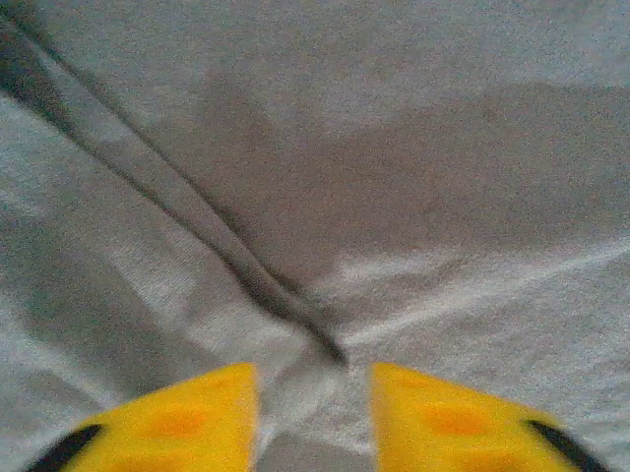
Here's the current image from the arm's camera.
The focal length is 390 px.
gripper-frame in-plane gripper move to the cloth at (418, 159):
Right by 3.2 centimetres, up by 4.2 centimetres.
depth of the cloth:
11.6 centimetres.
